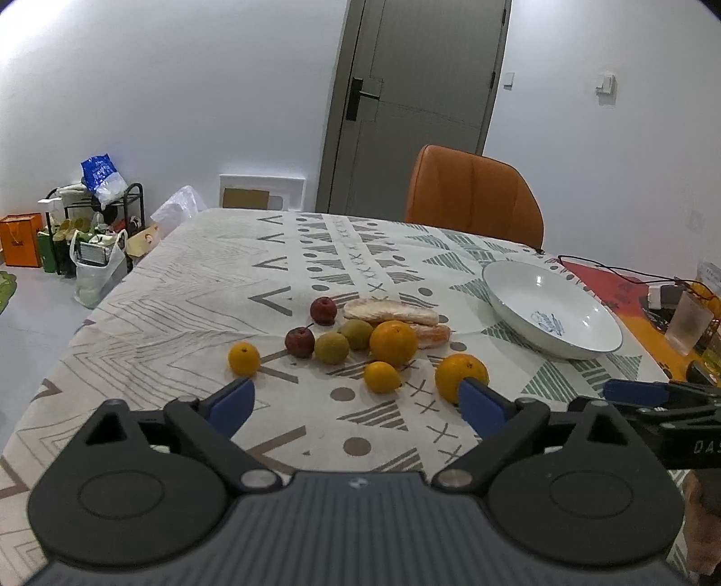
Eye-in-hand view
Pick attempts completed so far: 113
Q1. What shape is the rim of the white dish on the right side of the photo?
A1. The rim of the white dish is rounded.

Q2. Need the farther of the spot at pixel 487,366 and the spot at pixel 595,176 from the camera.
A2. The spot at pixel 595,176

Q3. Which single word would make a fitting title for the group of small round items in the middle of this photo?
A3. Fruit

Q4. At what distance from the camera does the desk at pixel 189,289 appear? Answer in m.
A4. 0.314m

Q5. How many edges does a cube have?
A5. A cube has twelve edges.

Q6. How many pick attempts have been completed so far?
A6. 113 pick attempts

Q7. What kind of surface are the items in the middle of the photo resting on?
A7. A patterned tablecloth

